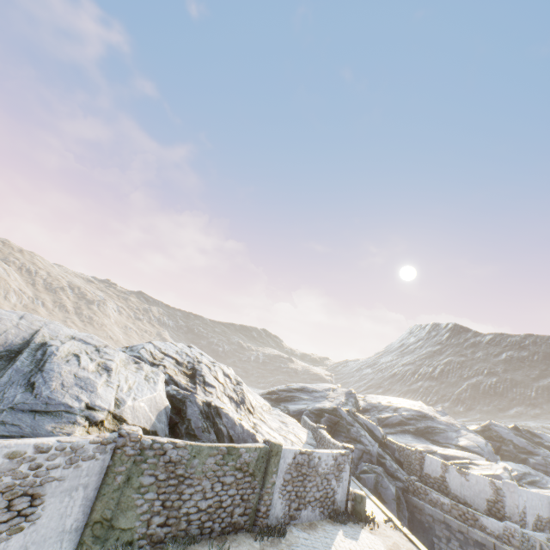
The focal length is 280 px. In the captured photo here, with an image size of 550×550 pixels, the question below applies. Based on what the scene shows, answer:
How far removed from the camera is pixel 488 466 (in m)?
23.6

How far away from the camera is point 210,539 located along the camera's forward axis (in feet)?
32.6

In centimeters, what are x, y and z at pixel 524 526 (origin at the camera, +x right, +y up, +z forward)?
(1531, -1541, 1686)

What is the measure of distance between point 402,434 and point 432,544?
12.3 meters

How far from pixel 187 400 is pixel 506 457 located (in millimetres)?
40417

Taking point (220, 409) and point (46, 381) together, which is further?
point (220, 409)

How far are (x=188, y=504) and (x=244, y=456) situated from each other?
2.48 m

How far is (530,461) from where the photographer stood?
30.6 metres

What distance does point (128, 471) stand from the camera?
8578 millimetres

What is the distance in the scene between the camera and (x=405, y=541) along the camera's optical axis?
13430 millimetres

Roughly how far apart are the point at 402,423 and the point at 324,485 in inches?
893

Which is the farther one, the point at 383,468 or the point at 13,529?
the point at 383,468

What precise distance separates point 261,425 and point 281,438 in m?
1.56

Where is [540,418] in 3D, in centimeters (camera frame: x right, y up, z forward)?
(7230, -3889, 7475)

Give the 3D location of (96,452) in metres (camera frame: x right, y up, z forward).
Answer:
(-5.28, -5.26, 8.15)

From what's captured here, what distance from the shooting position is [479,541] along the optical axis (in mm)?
16875

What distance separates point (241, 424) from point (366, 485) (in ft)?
43.7

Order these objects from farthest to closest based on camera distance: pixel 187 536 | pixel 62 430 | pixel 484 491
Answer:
pixel 484 491 > pixel 187 536 > pixel 62 430

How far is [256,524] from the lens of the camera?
11.1 m

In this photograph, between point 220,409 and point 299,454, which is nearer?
point 299,454

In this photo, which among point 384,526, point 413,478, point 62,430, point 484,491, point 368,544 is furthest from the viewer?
point 413,478

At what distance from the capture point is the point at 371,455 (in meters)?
22.6

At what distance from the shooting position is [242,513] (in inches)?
430
